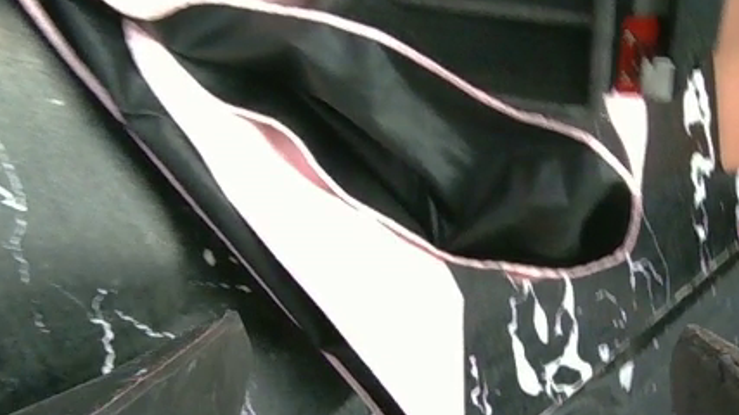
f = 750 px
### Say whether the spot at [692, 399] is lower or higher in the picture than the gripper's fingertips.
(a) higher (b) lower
(b) lower

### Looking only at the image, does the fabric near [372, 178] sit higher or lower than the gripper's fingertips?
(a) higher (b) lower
(a) higher

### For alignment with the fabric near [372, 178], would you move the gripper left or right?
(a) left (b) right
(a) left

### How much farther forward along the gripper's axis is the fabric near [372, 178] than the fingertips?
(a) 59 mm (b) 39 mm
(a) 59 mm

